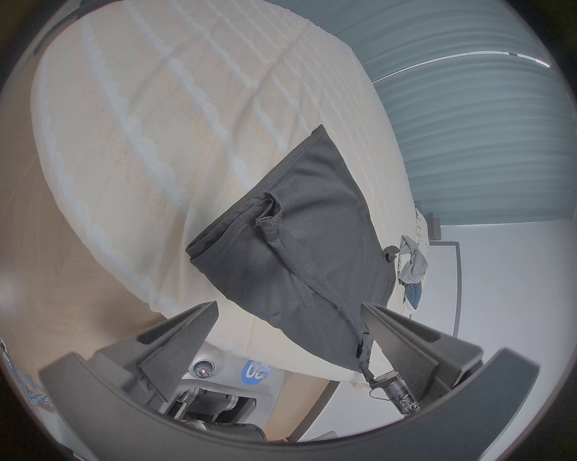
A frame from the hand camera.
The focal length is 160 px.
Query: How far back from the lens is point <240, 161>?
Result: Roughly 16 cm
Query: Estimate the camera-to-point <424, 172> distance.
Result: Roughly 119 cm
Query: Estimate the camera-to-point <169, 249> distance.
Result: Roughly 11 cm
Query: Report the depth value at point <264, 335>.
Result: Roughly 17 cm
